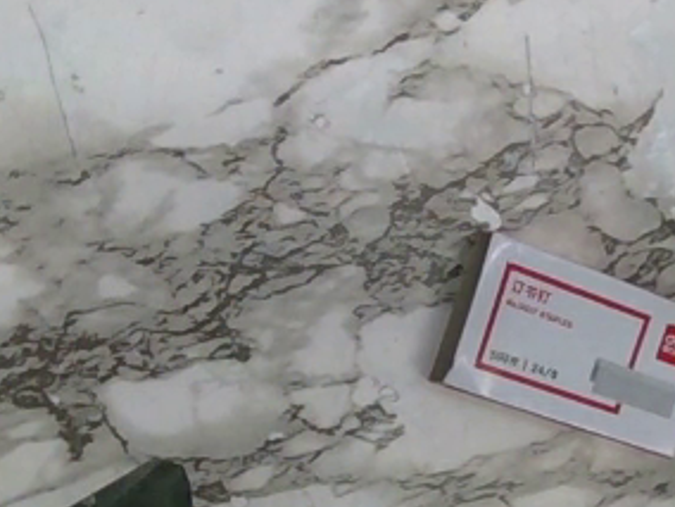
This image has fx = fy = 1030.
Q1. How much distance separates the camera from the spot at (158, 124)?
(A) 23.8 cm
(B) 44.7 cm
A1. (A)

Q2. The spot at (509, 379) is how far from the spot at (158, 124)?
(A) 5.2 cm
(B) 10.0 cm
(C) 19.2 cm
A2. (B)

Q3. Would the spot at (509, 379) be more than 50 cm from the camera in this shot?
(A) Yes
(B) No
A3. (B)

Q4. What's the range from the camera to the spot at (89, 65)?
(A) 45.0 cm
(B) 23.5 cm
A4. (B)

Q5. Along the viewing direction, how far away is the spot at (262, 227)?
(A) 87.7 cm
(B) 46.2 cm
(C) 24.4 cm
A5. (C)

